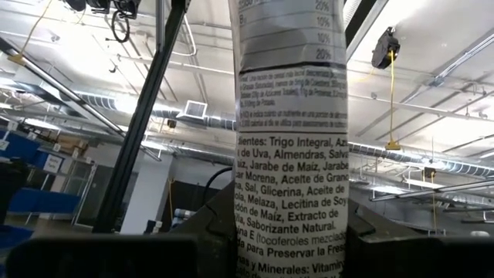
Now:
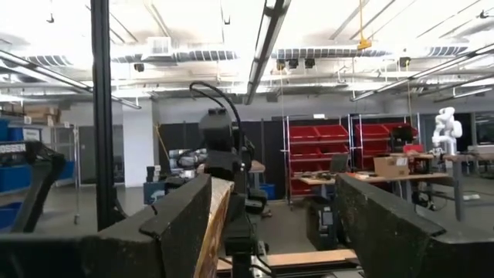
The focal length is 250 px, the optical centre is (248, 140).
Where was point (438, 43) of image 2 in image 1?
[466, 162]
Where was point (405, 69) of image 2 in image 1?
[430, 180]
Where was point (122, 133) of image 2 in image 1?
[135, 180]
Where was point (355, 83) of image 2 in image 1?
[376, 183]
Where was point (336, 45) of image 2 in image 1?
[361, 143]
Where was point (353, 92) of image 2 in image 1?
[373, 192]
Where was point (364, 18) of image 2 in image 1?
[394, 122]
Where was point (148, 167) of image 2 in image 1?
[149, 221]
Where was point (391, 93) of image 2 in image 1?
[414, 202]
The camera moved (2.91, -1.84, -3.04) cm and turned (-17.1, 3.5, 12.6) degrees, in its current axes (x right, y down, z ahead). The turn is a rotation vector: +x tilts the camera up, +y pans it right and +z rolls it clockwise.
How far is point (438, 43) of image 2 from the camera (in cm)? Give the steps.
Same point in image 1: (466, 162)
Lens distortion: small
Without the rotation = (466, 162) rotated by (17.1, -3.5, -12.6) degrees = (441, 41)
Shift in x = 441 - 438 = 3 px, too small to triangulate
Depth by eye ~ 390.2 cm
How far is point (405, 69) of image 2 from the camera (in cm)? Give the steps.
Same point in image 1: (430, 180)
Lens distortion: small
Without the rotation = (430, 180) rotated by (17.1, -3.5, -12.6) degrees = (407, 67)
Shift in x = 407 - 405 = 2 px, too small to triangulate
Depth by eye ~ 470.0 cm
